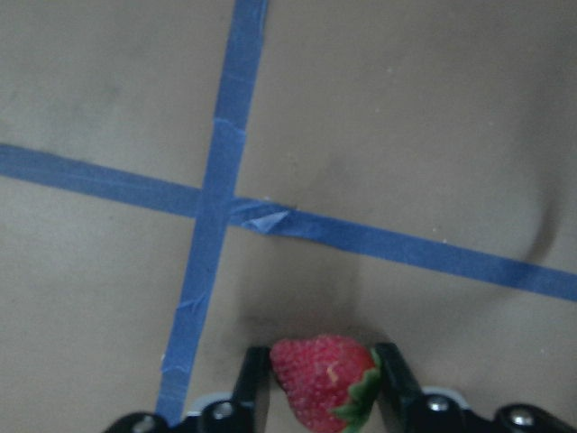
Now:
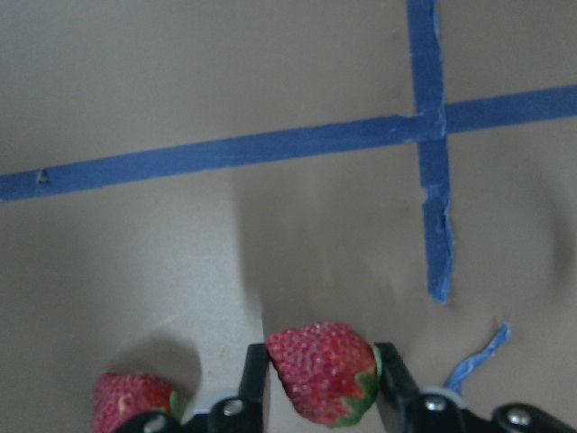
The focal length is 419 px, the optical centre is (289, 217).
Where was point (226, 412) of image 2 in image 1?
on the gripper
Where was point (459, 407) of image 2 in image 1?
on the gripper
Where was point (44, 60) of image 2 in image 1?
out of view
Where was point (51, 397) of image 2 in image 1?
out of view
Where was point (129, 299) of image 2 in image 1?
out of view
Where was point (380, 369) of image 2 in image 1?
on the gripper
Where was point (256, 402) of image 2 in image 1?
on the gripper
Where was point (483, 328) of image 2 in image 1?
out of view
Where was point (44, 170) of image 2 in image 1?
out of view
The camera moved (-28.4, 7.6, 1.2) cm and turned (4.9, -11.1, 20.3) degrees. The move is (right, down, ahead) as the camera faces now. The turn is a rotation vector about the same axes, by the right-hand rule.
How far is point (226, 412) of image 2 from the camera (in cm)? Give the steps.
Same point in image 1: it moves with the camera, so can't triangulate
Estimated depth: about 11.0 cm
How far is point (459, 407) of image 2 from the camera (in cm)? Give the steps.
Same point in image 1: it moves with the camera, so can't triangulate
Estimated depth: about 11.1 cm
